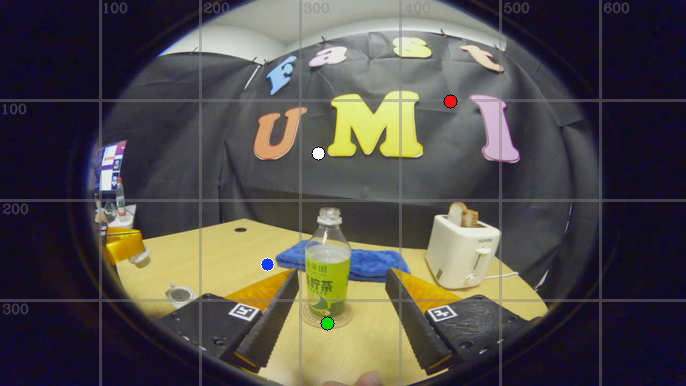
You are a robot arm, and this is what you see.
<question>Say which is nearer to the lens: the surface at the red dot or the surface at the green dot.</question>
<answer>The surface at the green dot, I think.</answer>
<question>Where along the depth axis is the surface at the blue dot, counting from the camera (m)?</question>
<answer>Roughly 0.407 m from the viewpoint.</answer>
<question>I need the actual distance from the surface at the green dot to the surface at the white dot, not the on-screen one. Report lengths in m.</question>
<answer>Approximately 0.650 m.</answer>
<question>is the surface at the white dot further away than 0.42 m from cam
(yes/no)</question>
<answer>yes</answer>
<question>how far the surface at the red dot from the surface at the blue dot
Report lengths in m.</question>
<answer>Estimated: 0.873 m.</answer>
